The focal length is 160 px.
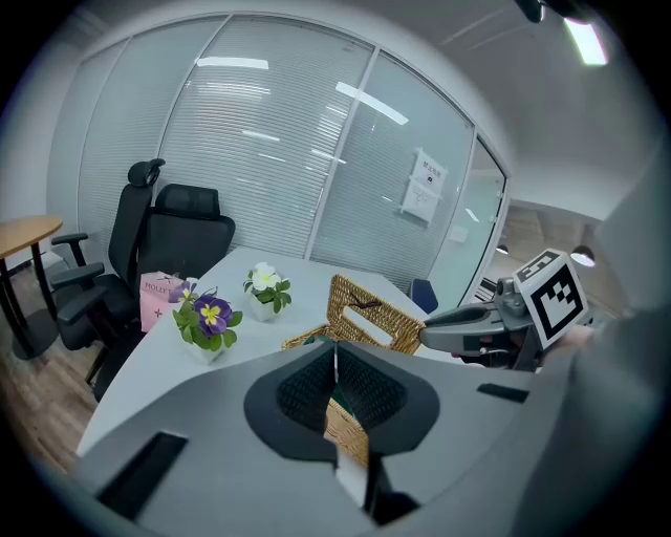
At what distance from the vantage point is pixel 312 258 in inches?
39.71

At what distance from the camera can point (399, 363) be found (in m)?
0.066

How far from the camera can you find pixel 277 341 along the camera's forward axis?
34.3cm

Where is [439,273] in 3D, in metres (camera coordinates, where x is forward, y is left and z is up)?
(1.412, -1.061, -0.077)

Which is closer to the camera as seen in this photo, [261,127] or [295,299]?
[295,299]

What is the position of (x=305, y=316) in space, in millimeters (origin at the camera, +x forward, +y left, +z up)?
(465, 86, -155)

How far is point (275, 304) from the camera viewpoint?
1.173 feet

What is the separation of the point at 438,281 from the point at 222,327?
5.804 feet

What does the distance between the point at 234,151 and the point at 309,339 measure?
0.982 m

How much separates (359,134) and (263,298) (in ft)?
3.409

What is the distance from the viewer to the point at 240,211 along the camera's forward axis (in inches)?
31.10

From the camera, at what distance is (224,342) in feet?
0.681

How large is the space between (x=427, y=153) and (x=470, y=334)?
4.355 ft

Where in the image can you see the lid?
(369, 312)

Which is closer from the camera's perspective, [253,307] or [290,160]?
[253,307]

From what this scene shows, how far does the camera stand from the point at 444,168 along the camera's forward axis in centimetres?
99.1

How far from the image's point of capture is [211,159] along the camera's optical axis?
25.25 inches

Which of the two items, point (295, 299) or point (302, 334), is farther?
point (295, 299)
